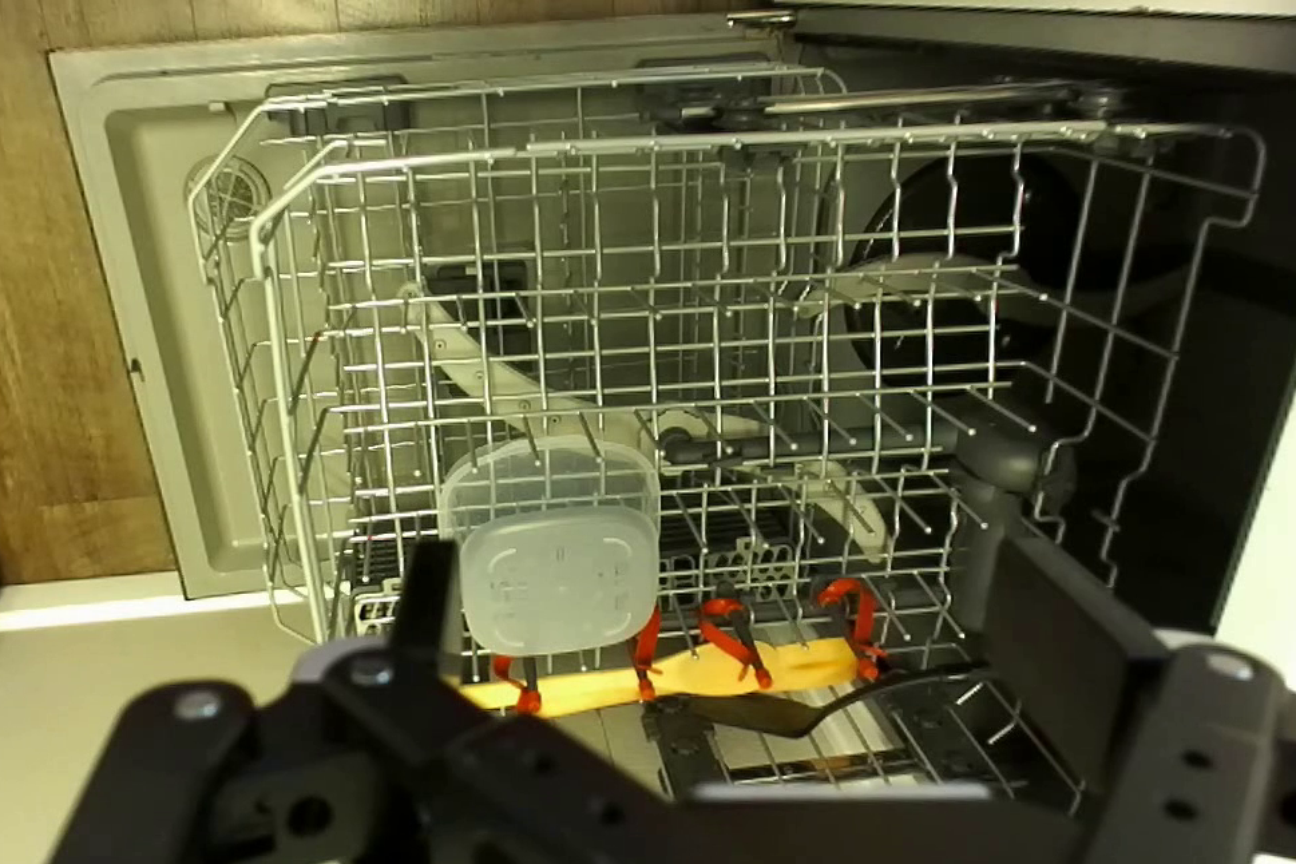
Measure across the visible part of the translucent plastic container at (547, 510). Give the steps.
Physical size ≈ 15.6 cm
Opposite edges: (549, 438), (549, 653)
Apparent size = 653 - 438 = 215 px
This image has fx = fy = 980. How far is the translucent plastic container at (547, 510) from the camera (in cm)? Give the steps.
Depth = focal length × physical size / apparent size = 980 × 15.6 / 215 = 71.1 cm
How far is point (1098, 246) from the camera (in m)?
0.626
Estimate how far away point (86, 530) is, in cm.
134.2
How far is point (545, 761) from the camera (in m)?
0.093
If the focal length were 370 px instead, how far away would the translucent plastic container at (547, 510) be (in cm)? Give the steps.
Depth = focal length × physical size / apparent size = 370 × 15.6 / 215 = 26.8 cm
